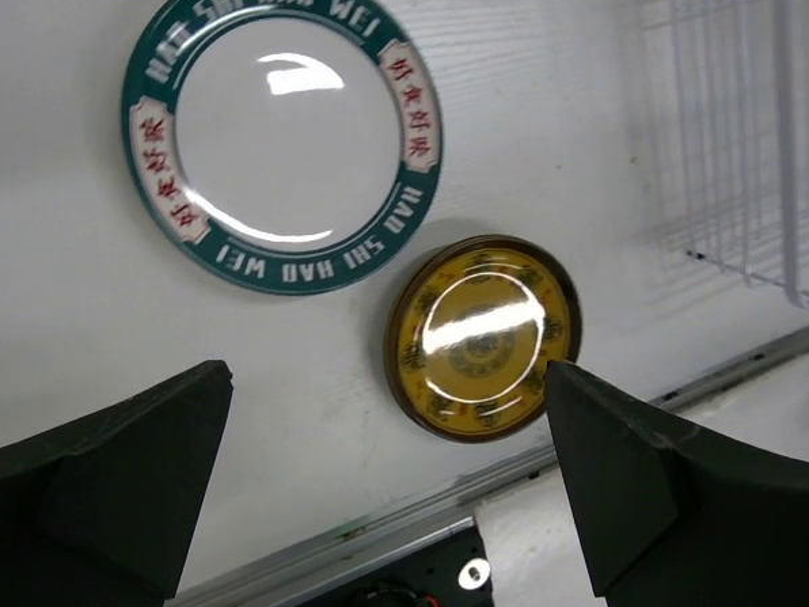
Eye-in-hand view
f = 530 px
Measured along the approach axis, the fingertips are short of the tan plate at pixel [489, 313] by 6 in.
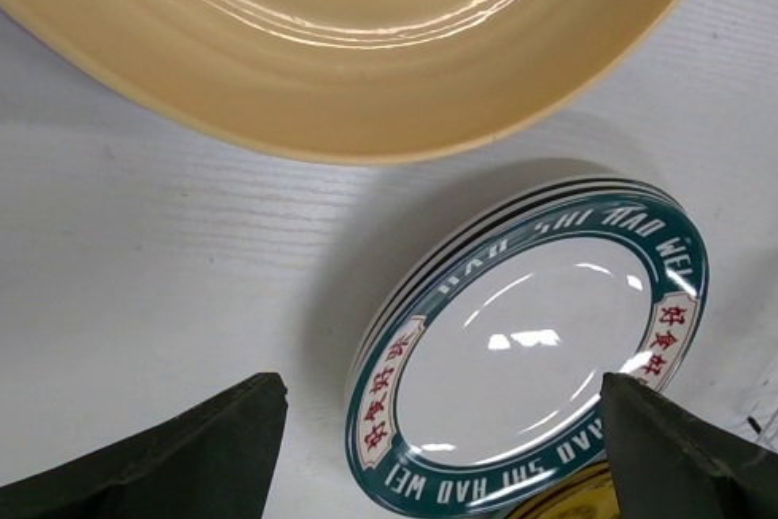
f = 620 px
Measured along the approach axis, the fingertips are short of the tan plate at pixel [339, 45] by 3 in.
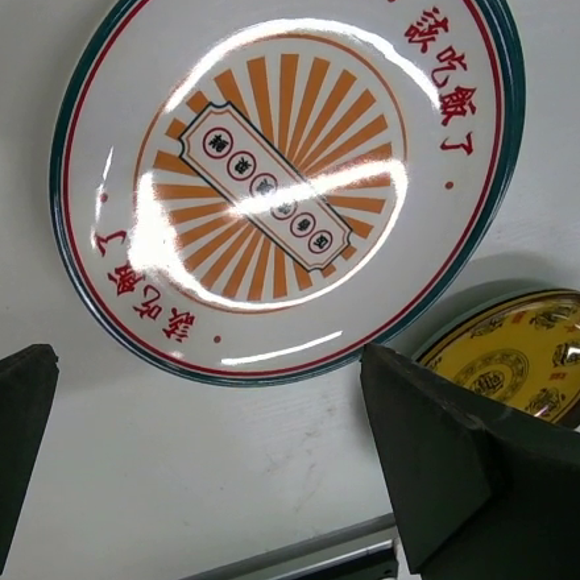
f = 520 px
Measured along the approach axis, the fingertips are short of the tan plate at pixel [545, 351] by 3 in.
